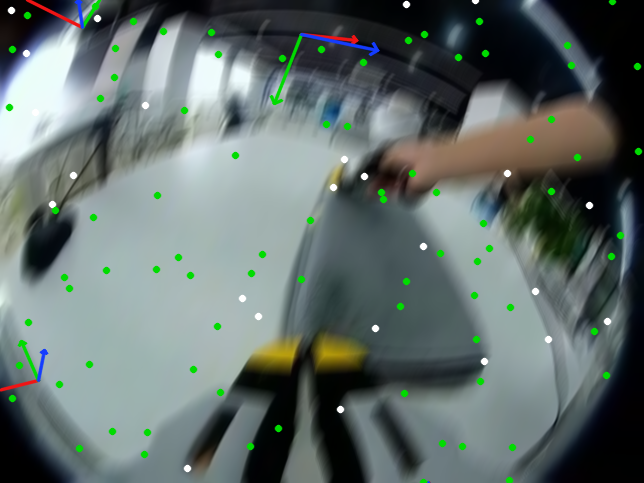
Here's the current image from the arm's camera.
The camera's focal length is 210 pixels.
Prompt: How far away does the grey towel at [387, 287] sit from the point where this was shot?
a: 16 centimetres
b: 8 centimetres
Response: a

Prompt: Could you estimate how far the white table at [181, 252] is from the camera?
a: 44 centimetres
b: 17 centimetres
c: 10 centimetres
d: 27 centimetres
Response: b

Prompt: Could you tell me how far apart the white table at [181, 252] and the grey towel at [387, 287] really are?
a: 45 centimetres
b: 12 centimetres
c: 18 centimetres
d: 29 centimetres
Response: c

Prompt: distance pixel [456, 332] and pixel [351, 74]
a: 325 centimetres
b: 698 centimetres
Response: b

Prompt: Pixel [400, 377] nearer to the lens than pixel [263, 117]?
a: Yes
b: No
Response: a

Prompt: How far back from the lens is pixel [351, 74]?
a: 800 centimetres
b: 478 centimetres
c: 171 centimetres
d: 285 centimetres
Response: b

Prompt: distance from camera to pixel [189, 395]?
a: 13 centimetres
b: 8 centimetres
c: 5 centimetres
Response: b

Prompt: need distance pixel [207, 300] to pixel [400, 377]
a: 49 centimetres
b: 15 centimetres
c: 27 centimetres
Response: b

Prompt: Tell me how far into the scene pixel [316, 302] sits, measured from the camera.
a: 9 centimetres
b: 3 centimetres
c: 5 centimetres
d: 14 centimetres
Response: d

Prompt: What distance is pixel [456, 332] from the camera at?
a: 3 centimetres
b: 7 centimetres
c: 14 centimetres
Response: c

